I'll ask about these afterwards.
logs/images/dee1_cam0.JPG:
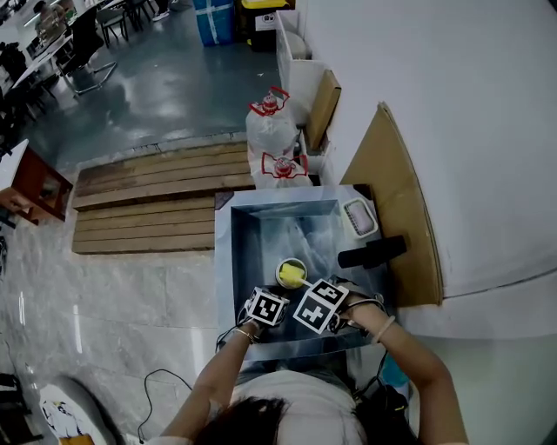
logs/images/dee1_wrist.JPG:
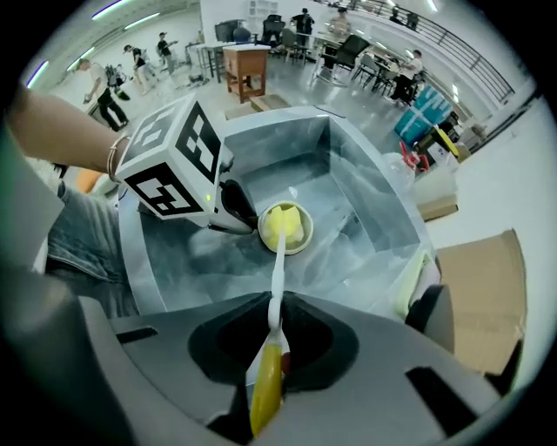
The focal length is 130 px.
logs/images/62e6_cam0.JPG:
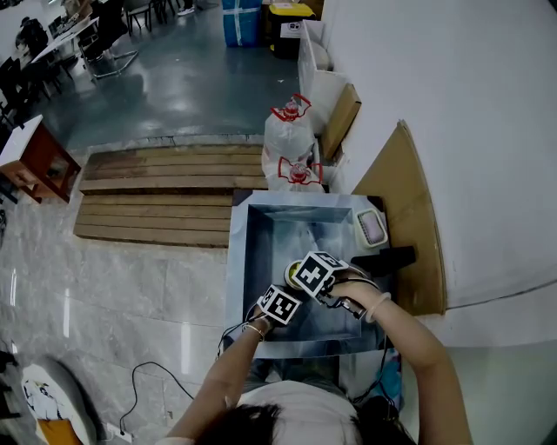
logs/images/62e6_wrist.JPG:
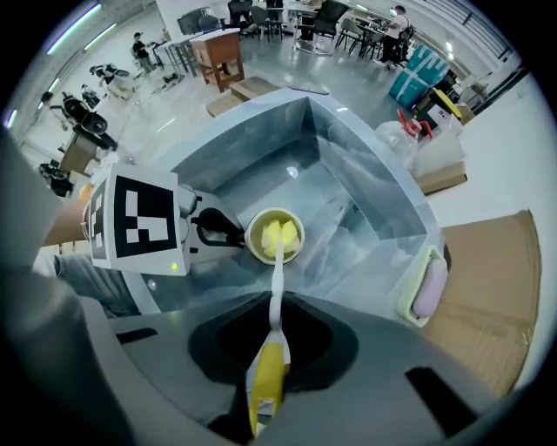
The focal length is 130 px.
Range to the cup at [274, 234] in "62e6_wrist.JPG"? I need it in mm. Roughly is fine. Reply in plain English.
Looking through the camera, the cup at [274, 234] in "62e6_wrist.JPG" is about 193 millimetres away.
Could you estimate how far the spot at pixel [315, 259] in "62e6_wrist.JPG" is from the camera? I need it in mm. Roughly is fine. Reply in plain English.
The range from the camera to the spot at pixel [315, 259] in "62e6_wrist.JPG" is 270 millimetres.
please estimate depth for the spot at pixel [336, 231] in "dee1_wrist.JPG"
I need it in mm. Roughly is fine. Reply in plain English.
Looking through the camera, the spot at pixel [336, 231] in "dee1_wrist.JPG" is about 301 millimetres away.
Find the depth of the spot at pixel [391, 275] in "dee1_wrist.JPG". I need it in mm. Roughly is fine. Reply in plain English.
Measured from the camera, the spot at pixel [391, 275] in "dee1_wrist.JPG" is 170 millimetres away.
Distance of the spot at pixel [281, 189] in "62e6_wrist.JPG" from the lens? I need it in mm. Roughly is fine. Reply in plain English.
The camera is separated from the spot at pixel [281, 189] in "62e6_wrist.JPG" by 281 millimetres.
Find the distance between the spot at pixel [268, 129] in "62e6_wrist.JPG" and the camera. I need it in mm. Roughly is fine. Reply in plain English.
The spot at pixel [268, 129] in "62e6_wrist.JPG" sits 215 millimetres from the camera.
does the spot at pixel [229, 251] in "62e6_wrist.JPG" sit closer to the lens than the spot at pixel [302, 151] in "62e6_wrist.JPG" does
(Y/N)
Y.
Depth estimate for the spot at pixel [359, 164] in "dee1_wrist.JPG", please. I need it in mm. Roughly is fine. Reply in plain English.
Measured from the camera, the spot at pixel [359, 164] in "dee1_wrist.JPG" is 243 millimetres away.
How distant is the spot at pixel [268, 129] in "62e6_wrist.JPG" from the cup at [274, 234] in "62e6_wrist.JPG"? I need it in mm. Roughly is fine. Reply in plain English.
The actual distance between the cup at [274, 234] in "62e6_wrist.JPG" and the spot at pixel [268, 129] in "62e6_wrist.JPG" is close to 198 millimetres.
